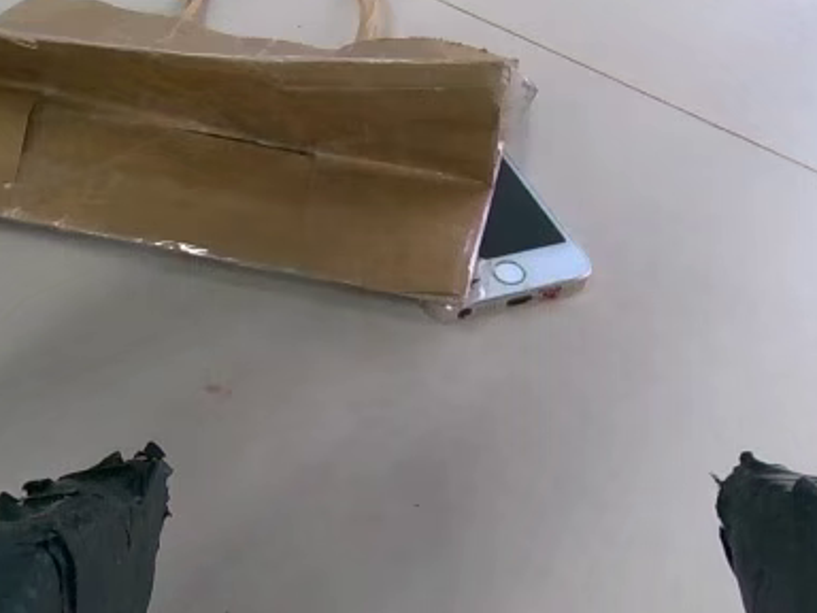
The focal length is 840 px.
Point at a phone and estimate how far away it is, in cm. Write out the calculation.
Location: (530, 262)
Opposite edges: (480, 242), (578, 290)
Size in the image = sqrt((578 - 480)^2 + (290 - 242)^2) = 109 px
Actual size: about 3.3 cm
Distance = focal length * actual size / size in the image = 840 * 3.3 / 109 = 25.4 cm
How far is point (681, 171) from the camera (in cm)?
29.3
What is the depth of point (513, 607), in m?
0.188
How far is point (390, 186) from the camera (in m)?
0.255
